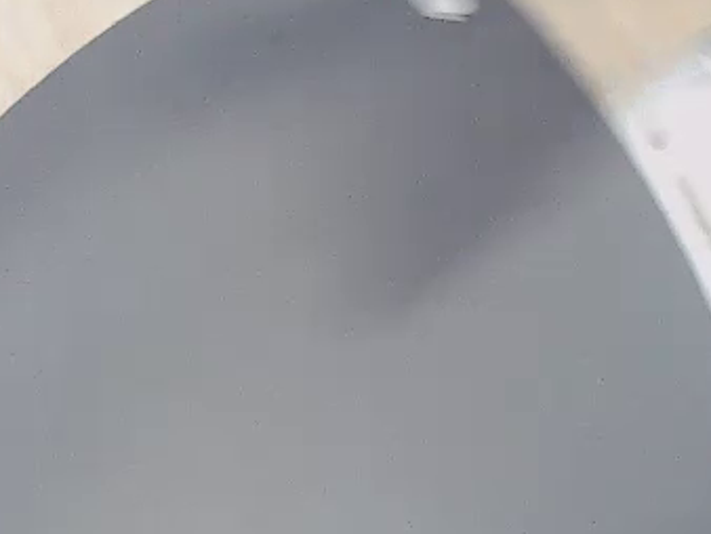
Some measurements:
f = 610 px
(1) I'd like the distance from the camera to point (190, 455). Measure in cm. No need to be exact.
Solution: Around 15 cm.
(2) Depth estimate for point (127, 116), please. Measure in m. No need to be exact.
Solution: Around 0.16 m.
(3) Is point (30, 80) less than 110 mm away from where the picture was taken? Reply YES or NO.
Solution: NO.
